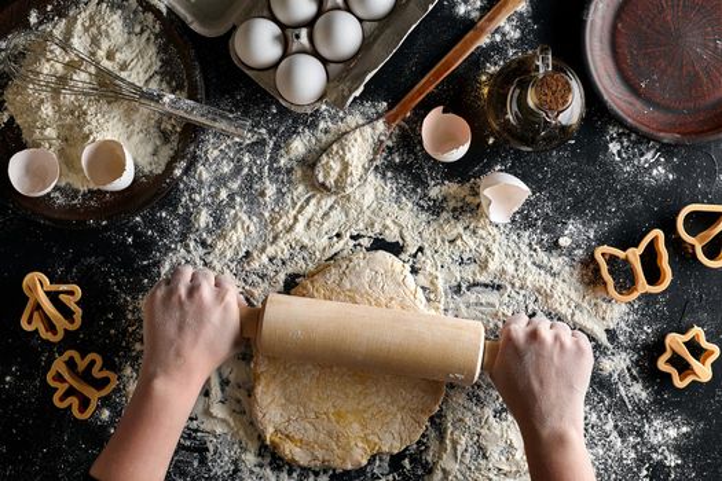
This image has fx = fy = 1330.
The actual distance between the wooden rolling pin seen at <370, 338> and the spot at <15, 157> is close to 35 cm.
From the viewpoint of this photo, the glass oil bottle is 111 cm away.
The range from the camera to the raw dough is 116 cm.
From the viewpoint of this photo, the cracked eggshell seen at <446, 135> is 118 cm away.
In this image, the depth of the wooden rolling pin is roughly 110 cm.
